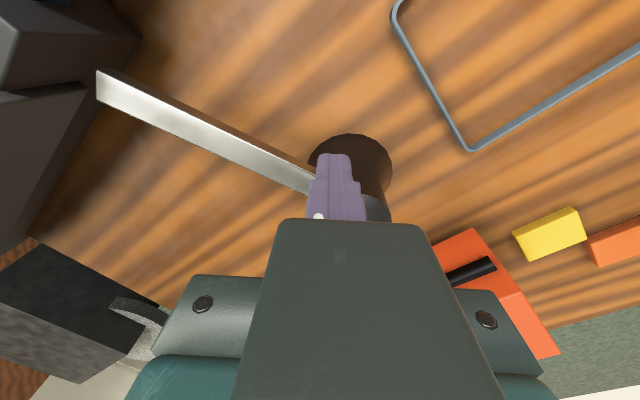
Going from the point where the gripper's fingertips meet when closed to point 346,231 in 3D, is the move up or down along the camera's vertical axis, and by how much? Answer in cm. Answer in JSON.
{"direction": "down", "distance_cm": 3.1}

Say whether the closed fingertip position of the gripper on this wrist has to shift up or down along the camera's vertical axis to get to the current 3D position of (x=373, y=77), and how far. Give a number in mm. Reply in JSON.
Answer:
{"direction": "up", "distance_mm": 77}

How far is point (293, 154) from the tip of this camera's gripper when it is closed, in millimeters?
82

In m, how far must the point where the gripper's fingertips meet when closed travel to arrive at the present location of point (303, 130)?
0.075

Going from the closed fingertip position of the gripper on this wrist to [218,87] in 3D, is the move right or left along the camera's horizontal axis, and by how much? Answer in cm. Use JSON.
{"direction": "left", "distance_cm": 9.7}

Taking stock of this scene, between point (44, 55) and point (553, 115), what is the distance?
0.363 metres

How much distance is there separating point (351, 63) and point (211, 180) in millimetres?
180

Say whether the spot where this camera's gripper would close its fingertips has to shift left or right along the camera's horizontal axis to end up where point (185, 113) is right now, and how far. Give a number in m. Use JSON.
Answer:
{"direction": "left", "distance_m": 0.103}

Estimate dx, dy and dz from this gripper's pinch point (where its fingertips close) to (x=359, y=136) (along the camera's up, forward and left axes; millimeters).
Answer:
(35, 56, -27)

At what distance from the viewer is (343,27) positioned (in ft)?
0.591

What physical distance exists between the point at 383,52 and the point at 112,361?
136.0 cm

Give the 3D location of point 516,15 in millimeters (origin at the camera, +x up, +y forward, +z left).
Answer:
(132, 172, -141)

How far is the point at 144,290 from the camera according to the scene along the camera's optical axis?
37.2cm

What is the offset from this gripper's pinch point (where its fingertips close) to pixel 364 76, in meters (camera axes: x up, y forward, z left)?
(0.077, 0.031, -0.027)

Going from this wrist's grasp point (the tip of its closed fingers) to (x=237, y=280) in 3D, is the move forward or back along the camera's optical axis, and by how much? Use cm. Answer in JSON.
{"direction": "back", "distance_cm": 10.4}

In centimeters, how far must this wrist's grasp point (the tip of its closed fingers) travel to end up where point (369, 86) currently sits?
8.5

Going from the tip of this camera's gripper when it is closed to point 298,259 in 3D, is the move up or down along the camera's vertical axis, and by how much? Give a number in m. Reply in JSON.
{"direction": "down", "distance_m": 0.035}

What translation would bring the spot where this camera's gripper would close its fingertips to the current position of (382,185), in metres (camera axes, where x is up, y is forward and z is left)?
(-0.011, 0.057, -0.049)

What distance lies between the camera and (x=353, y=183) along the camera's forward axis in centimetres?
12.8

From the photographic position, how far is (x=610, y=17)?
0.559 feet
